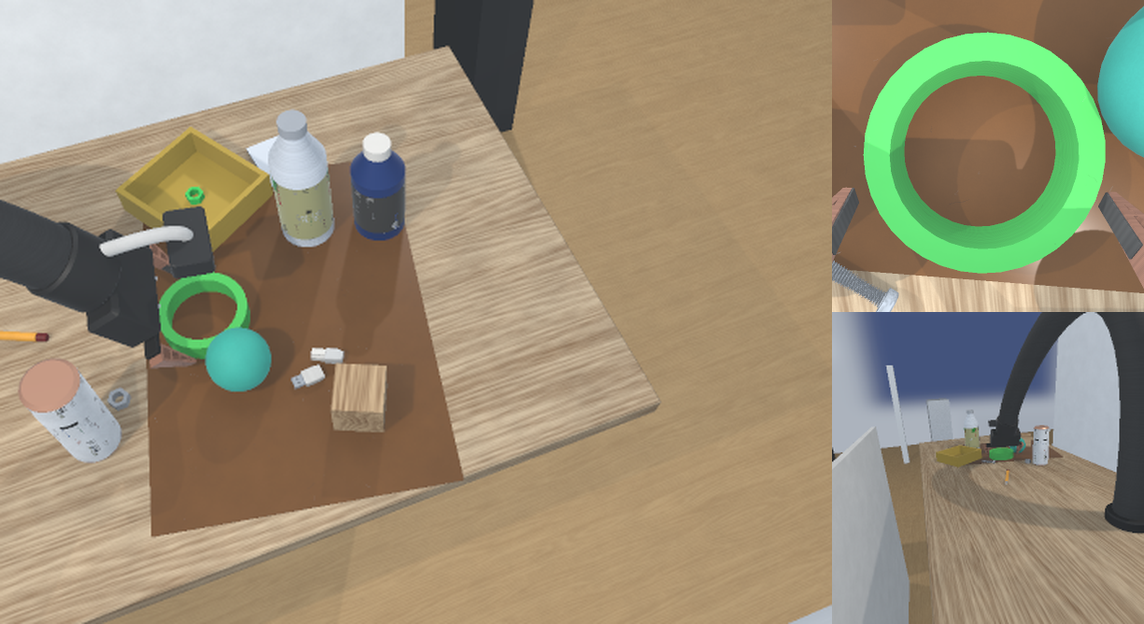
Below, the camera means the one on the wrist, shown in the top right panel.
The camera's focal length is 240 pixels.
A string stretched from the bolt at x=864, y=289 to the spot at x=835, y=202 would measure 5 cm.
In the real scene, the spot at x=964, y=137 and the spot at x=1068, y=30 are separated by 7 cm, point to point.
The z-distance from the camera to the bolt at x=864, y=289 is 11 cm.
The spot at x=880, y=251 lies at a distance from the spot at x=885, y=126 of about 7 cm.
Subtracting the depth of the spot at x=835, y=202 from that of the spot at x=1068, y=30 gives 3 cm.
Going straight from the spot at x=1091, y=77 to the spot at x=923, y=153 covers 9 cm.
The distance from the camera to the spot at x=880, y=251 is 12 cm.
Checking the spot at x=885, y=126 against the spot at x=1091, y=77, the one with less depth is the spot at x=885, y=126.
